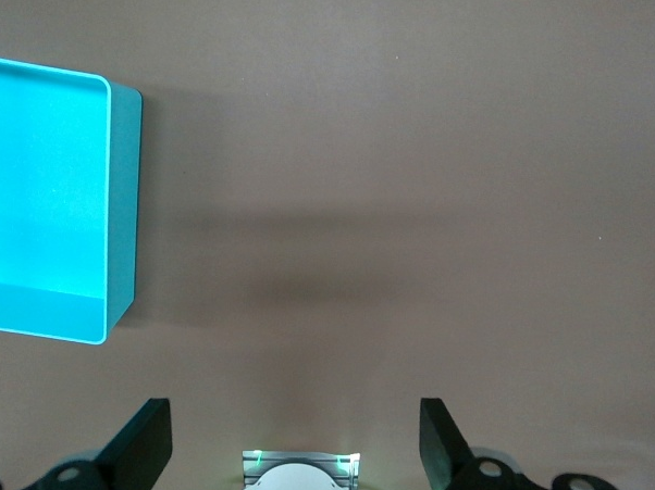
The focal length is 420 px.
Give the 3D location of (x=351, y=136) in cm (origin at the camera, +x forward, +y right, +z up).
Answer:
(54.4, 3.1, 14.0)

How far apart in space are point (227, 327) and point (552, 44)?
57.2cm

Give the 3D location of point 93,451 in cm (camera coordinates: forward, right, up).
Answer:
(70.5, -39.8, -35.1)

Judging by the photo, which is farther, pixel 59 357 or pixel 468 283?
pixel 59 357

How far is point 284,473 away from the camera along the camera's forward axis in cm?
68.0

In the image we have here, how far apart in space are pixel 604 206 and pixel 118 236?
639mm

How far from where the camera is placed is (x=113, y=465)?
113mm

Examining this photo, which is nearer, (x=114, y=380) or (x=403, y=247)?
(x=403, y=247)

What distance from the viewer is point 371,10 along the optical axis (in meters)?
0.498

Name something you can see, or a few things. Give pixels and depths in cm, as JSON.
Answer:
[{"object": "bin", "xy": [125, 209], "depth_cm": 53.0}]

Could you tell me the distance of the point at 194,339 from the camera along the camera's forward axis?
637mm

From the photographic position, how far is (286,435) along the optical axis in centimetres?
69.5

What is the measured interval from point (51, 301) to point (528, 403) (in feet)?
2.422

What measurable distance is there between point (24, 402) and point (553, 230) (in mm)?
856

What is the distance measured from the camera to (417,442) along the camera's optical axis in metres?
0.700

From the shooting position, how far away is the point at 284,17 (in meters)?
0.500

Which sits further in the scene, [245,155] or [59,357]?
[59,357]

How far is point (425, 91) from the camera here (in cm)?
52.7
